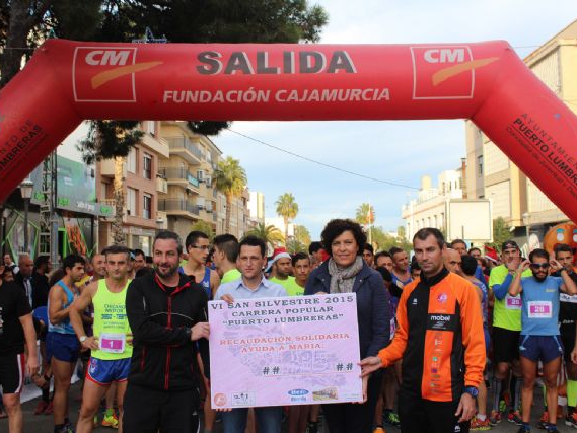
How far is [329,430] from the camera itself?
424cm

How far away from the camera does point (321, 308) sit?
13.0ft

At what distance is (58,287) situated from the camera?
654 cm

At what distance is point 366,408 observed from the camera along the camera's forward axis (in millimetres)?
4113

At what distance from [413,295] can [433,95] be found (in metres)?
2.86

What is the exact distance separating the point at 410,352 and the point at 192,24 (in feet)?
21.4

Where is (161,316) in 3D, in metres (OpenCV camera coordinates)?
(-0.87, 0.69, 3.90)

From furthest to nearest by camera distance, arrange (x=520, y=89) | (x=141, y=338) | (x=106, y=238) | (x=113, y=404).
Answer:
(x=106, y=238)
(x=113, y=404)
(x=520, y=89)
(x=141, y=338)

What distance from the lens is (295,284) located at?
689 centimetres

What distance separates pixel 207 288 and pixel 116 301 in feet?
3.74

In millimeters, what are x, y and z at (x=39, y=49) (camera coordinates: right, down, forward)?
(-2663, -1786, 6031)

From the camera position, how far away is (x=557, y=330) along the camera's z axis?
21.4ft

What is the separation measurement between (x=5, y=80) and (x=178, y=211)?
133 feet

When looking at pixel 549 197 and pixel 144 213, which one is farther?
pixel 144 213

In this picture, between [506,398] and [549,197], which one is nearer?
[549,197]

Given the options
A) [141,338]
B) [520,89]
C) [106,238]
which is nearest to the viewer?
[141,338]

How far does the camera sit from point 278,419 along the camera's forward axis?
417 centimetres

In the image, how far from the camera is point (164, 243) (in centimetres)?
400

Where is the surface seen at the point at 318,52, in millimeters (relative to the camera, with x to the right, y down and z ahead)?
(325, -1756, 6079)

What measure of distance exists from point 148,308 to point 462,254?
556 centimetres

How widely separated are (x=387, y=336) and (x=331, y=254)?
0.77 metres

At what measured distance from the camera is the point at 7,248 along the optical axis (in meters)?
20.0
